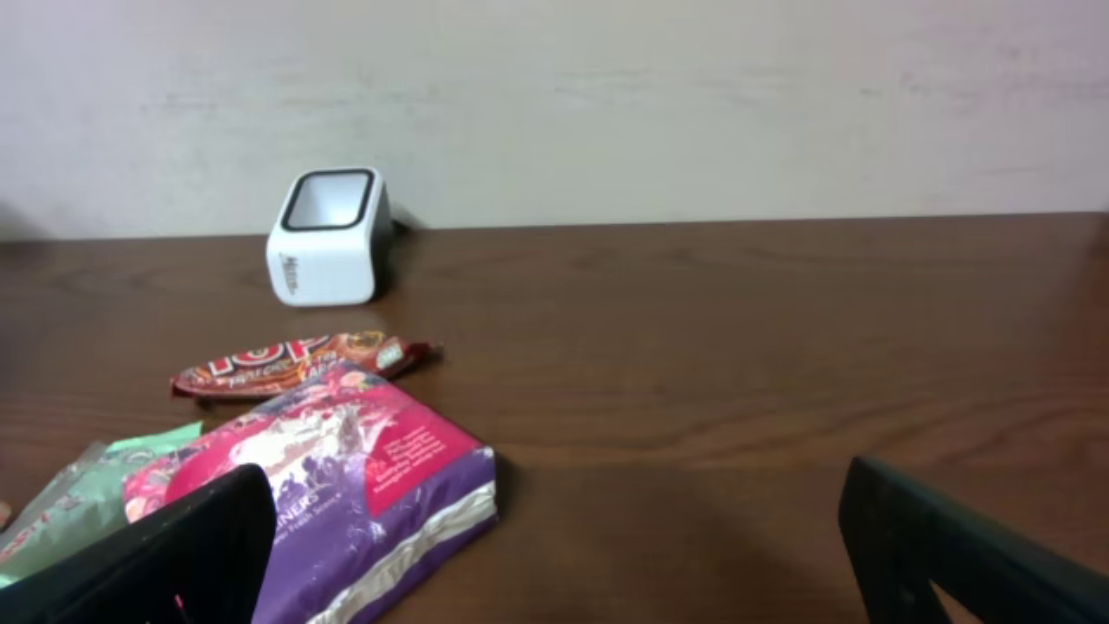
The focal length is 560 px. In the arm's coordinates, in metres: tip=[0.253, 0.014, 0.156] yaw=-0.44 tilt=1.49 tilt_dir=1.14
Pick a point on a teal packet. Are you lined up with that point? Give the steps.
Teal packet: pixel (71, 517)
Spot straight below the gripper: below the picture
Gap right in the picture ≈ -0.224 m
Gap up in the picture ≈ 0.105 m
Picture right, in the arm's axes = (cos(yaw), sin(yaw)) = (cos(-0.44), sin(-0.44)) = (0.905, -0.426)
Picture up, in the arm's axes = (-sin(yaw), cos(yaw)) = (0.426, 0.905)
Move = gap right × picture right + gap up × picture up = -0.224 × (0.905, -0.426) + 0.105 × (0.426, 0.905) = (-0.158, 0.190) m
Target = tip + move = (0.253, 0.014) + (-0.158, 0.190) = (0.095, 0.204) m
Length of the move = √((-0.158)² + 0.190²) = 0.247 m
Lined up (within 0.02 m)? 0.247 ≥ 0.02, so no
